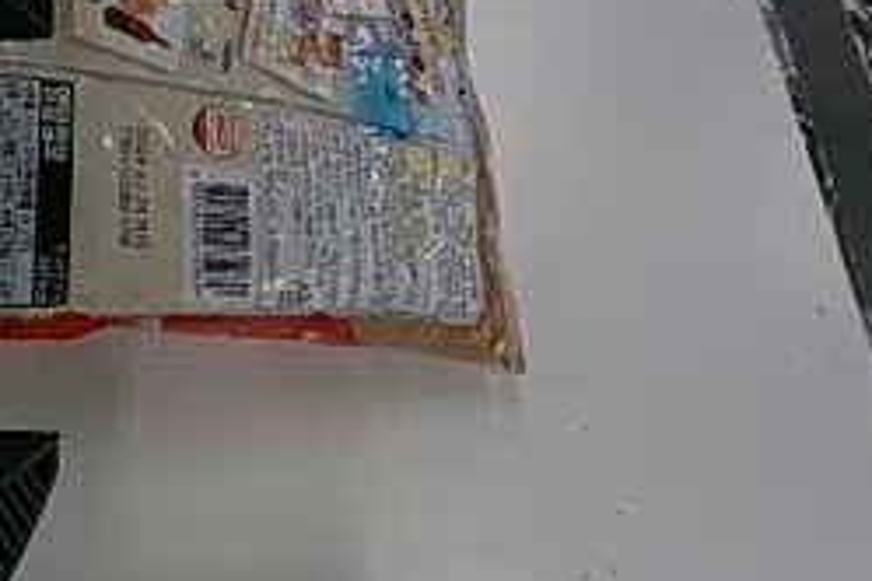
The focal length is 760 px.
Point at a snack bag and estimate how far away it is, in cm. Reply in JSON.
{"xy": [194, 169], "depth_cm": 21.1}
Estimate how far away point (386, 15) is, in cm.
27.3
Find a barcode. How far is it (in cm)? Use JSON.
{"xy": [222, 225], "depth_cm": 21.2}
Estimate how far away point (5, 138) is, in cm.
19.1
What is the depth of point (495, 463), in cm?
28.1
